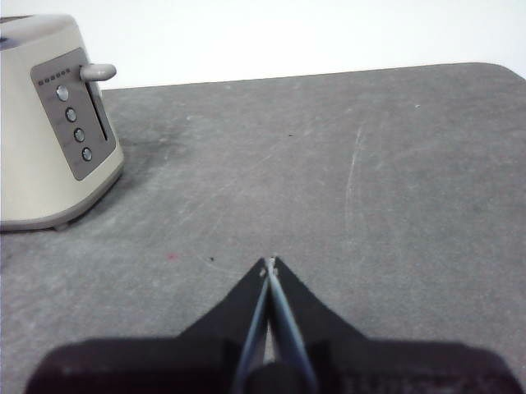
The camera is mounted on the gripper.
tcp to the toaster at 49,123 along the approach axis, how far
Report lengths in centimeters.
around 22.4 cm

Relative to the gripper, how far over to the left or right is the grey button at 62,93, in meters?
0.187 m to the left

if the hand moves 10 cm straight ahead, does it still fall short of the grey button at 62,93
yes

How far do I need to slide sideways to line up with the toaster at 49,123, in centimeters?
19.3 cm to the left

